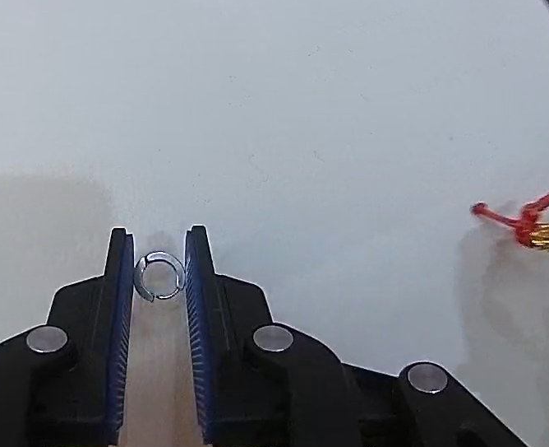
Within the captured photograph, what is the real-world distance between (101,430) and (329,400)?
34mm

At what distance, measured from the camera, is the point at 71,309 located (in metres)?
0.09

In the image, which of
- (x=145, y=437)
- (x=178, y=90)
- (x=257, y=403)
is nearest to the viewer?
(x=257, y=403)

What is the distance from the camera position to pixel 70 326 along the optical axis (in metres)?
0.09

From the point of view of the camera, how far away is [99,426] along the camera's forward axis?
0.07m

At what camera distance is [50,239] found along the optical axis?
0.13m

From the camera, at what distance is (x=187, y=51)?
0.16m

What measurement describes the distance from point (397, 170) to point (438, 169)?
1.8cm

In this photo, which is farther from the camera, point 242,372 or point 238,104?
point 238,104

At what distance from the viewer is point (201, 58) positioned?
15.7 centimetres

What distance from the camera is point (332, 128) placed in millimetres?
165

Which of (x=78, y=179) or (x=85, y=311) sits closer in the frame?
(x=85, y=311)

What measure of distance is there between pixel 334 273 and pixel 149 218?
2.30 inches

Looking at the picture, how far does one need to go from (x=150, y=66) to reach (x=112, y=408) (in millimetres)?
112

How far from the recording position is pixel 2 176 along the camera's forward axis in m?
0.13

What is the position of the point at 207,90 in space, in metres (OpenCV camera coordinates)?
(-0.021, -0.042, 0.155)

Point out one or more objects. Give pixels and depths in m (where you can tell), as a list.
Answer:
- white table (154, 83): 0.151 m
- small silver ring (159, 277)

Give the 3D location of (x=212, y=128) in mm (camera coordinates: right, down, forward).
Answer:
(-19, -29, 153)
